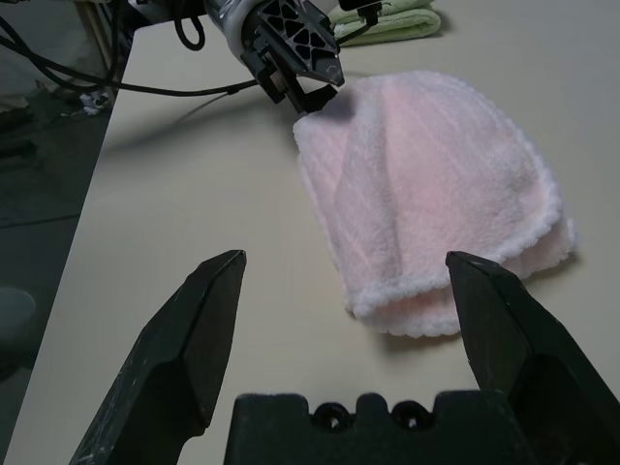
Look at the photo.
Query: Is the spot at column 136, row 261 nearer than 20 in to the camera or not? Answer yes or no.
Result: yes
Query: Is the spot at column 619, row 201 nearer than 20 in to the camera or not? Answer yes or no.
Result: yes
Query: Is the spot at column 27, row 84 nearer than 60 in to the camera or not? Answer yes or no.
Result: no
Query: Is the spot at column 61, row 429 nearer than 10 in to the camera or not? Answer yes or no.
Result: yes
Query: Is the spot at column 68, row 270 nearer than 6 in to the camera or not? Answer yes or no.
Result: no
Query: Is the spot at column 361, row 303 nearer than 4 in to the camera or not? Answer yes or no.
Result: no
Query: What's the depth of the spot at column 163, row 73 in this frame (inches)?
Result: 17.7
